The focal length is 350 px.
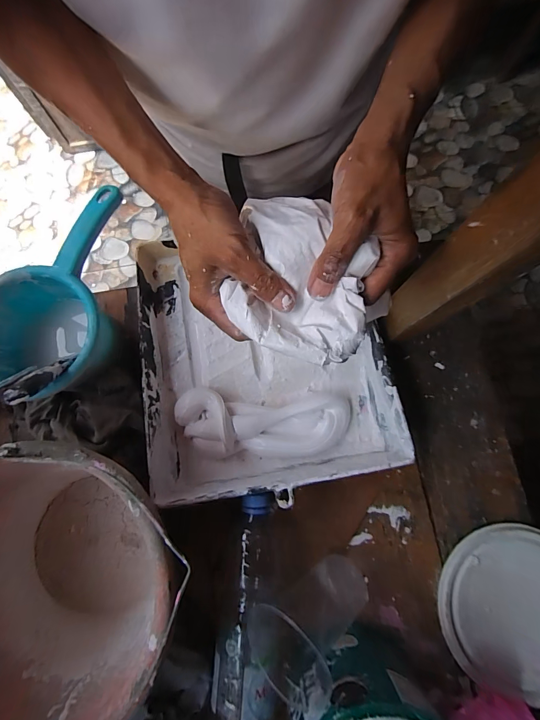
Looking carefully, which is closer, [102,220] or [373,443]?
[102,220]

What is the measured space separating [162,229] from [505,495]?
133.3 centimetres

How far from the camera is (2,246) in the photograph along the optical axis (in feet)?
4.525

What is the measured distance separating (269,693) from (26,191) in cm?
178.6

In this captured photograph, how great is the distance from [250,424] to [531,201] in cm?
34.1

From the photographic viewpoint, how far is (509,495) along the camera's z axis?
45.6 cm

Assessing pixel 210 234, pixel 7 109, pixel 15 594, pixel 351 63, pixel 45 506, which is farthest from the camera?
pixel 7 109

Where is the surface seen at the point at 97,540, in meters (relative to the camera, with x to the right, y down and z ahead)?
(-0.216, 0.224, 0.436)

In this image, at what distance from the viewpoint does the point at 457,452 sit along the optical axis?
0.464m

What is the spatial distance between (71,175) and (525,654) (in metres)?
1.815

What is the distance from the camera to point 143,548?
17.27 inches

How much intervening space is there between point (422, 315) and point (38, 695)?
1.662ft

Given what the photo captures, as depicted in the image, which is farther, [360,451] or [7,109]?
[7,109]

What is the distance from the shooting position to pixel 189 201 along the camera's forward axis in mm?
238

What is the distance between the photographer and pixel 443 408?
0.473 m

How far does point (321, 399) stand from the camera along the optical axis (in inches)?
17.91

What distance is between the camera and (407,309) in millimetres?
358

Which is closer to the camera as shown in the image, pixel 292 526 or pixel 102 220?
pixel 102 220

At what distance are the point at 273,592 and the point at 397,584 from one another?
158mm

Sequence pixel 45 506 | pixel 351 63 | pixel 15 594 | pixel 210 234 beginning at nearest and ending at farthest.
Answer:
pixel 210 234
pixel 351 63
pixel 15 594
pixel 45 506

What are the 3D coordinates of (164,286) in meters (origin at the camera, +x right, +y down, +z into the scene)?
(-0.152, -0.106, 0.492)

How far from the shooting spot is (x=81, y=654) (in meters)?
0.363

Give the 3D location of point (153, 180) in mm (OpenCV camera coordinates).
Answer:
(-84, -129, 241)
